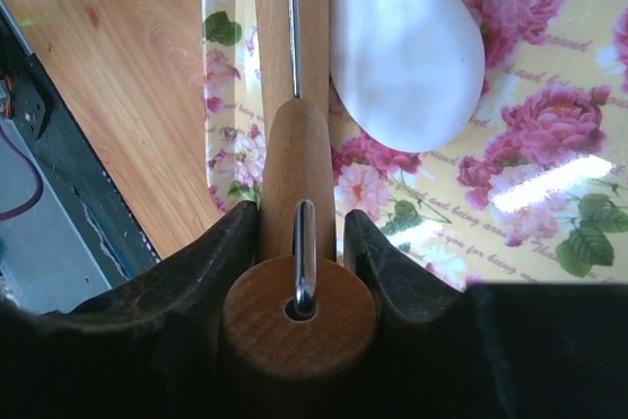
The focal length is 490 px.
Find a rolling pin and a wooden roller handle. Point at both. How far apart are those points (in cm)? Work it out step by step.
Rolling pin: pixel (296, 325), depth ~ 8.1 cm
Wooden roller handle: pixel (296, 179), depth ~ 13.9 cm
Gap across the image ~ 2.2 cm
Depth gap = 13.9 - 8.1 = 5.8 cm
Distance = sqrt(gap across the image**2 + depth gap**2) = sqrt(2.2**2 + 5.8**2) = 6.2 cm
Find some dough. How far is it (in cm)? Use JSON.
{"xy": [407, 35], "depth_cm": 18.2}
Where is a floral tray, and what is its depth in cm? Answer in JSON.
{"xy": [619, 173], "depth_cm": 16.8}
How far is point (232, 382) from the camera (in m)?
0.08
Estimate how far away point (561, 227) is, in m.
0.19
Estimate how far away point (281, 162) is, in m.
0.15
